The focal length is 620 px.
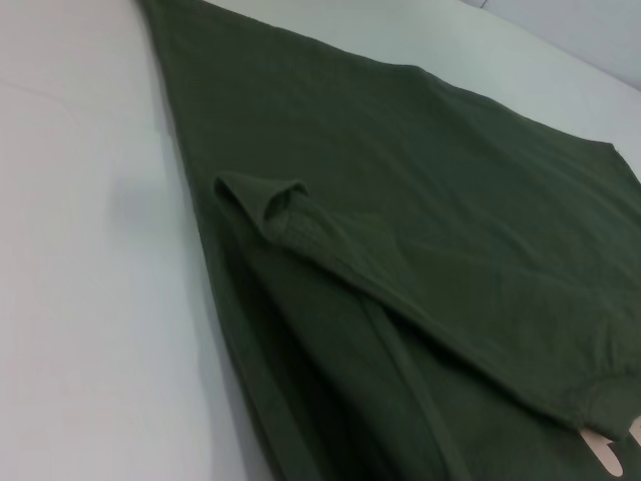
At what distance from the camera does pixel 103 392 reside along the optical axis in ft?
0.616

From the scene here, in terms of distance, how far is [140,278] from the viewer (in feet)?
0.744

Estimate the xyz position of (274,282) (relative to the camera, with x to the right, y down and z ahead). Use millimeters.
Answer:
(-19, 17, 252)

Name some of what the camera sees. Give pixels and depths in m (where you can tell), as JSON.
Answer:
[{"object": "white table", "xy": [89, 302], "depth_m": 0.209}, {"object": "navy green shirt", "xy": [422, 251]}]

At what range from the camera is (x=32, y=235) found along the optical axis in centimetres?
21.7

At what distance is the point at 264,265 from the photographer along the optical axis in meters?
0.256

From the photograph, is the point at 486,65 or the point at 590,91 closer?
the point at 486,65

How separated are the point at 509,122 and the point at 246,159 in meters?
0.330

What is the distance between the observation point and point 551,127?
2.074 feet

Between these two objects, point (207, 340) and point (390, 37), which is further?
point (390, 37)

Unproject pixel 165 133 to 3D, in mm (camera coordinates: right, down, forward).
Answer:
(-75, -52, 301)

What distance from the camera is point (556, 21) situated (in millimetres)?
925

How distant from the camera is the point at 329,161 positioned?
1.186 ft

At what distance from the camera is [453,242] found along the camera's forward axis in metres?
0.364

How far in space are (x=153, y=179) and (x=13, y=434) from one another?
0.433 ft

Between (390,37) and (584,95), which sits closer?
(390,37)

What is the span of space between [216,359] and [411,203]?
0.191m

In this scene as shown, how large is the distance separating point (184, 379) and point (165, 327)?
0.021 m
